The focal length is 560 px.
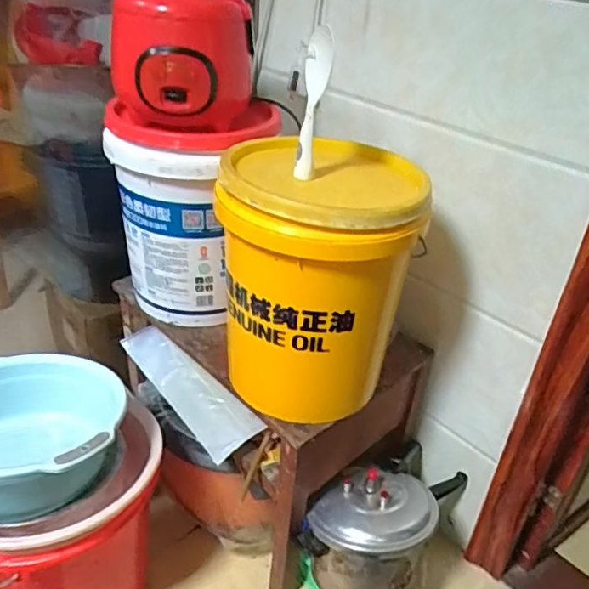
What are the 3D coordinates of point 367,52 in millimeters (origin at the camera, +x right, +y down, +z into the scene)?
(134, -443, 1009)

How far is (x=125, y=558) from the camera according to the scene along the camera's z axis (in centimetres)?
109.0

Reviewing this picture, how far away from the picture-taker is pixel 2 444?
97.7cm

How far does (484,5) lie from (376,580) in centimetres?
94.3

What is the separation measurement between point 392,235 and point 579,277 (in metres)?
0.339

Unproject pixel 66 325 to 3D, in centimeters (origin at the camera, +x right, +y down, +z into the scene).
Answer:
(-61.5, 8.4, 152.4)

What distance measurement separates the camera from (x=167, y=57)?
0.841 meters

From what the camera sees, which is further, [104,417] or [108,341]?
[108,341]

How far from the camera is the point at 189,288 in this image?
1043 millimetres

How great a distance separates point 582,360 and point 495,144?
378 millimetres

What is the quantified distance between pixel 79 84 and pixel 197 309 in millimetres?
519

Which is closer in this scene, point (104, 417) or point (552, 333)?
point (552, 333)

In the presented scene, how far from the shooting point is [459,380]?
1136 mm

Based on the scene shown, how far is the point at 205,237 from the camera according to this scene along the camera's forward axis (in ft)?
3.206

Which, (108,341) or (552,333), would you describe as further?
(108,341)

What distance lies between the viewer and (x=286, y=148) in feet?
2.878

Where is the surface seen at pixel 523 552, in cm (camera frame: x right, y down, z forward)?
(49.2, 55.4, 120.6)

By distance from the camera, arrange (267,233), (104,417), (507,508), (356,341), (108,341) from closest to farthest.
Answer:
(267,233)
(356,341)
(104,417)
(507,508)
(108,341)

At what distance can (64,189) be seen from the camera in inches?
50.02

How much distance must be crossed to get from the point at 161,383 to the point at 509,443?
2.320 feet

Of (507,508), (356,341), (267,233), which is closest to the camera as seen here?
(267,233)

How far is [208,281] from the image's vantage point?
40.46 inches

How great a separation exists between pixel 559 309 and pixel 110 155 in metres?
0.778
